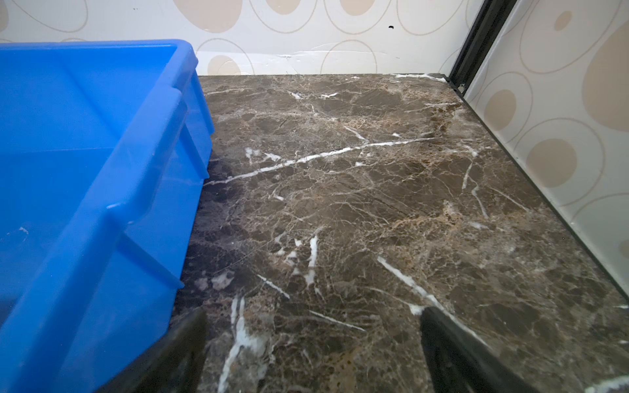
To grab the blue plastic bin near [105, 121], do I steer left or right?
Going by the photo, left.
In this picture, how far from the camera is the blue plastic bin near [105, 121]? Roughly is fine.
It's roughly 0.22m from the lens.
Does pointing the jaws straight at the blue plastic bin near [105, 121] require an upward or a downward shift in the gripper camera image?
Up, in the image.
